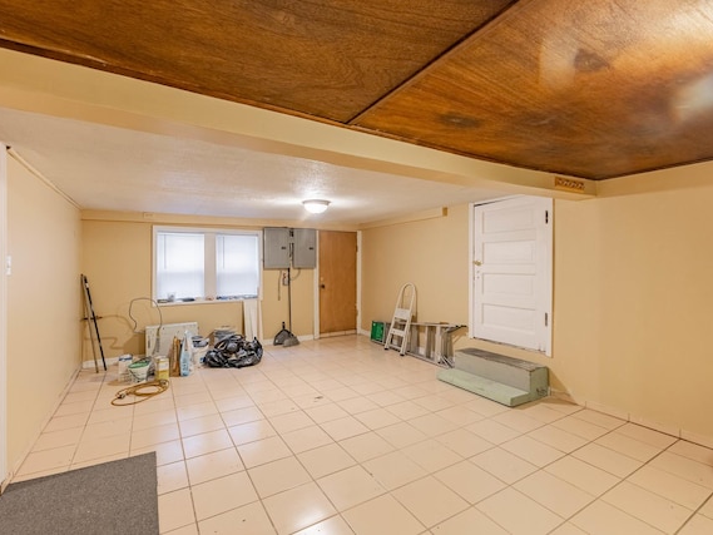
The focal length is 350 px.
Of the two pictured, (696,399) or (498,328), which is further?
(498,328)

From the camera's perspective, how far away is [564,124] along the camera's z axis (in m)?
1.92

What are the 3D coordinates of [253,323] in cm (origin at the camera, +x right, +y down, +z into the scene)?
(-177, 97, 602)

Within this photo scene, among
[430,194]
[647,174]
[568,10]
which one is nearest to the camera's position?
[568,10]

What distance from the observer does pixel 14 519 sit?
77.1 inches

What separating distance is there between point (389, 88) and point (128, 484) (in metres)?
2.83

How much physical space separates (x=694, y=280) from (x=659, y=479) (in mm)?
1511

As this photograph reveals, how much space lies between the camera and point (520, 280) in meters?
4.09

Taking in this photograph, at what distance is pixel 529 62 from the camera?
1293mm

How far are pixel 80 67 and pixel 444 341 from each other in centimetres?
475

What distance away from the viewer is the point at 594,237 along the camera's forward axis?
11.1ft

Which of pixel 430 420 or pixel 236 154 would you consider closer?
pixel 236 154

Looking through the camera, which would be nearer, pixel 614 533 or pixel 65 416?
pixel 614 533

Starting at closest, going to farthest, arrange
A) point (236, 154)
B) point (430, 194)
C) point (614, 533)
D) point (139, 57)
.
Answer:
point (139, 57)
point (614, 533)
point (236, 154)
point (430, 194)

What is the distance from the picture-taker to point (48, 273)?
10.4 feet

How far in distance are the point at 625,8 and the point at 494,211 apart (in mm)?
3512

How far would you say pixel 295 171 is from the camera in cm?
292

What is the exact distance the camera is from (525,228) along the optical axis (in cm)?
403

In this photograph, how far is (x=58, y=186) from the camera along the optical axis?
134 inches

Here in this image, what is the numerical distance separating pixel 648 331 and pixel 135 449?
4324 mm

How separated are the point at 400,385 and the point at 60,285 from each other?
12.5ft

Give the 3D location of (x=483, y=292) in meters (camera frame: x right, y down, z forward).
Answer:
(1.64, 0.32, 4.56)

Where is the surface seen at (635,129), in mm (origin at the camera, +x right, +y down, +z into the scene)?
(1598, -789, 2015)
